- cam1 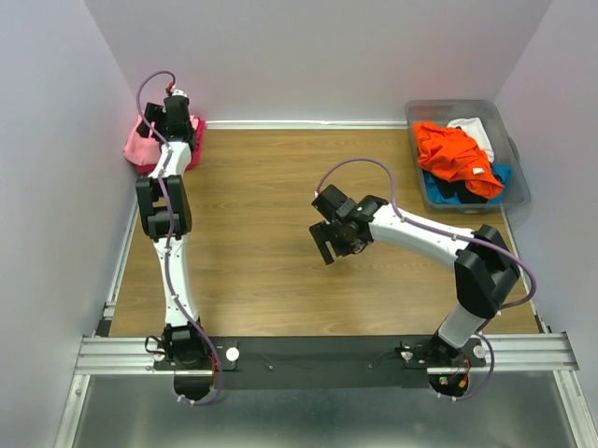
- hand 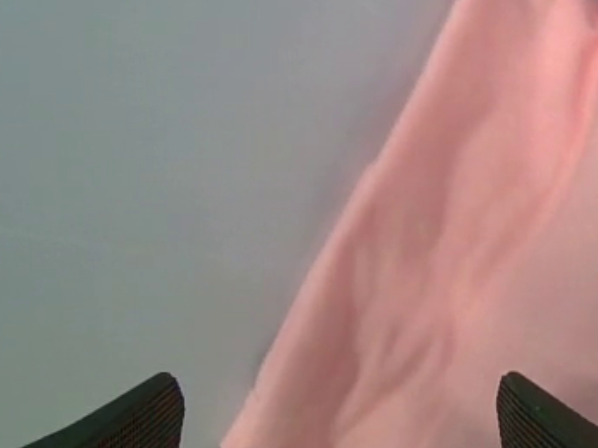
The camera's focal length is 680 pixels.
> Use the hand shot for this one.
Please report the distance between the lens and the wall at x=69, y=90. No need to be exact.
174 mm.
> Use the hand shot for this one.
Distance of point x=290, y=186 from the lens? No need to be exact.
208 mm.
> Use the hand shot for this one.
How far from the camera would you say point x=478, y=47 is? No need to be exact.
212 mm.
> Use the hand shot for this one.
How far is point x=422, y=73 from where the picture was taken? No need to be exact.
220 mm.
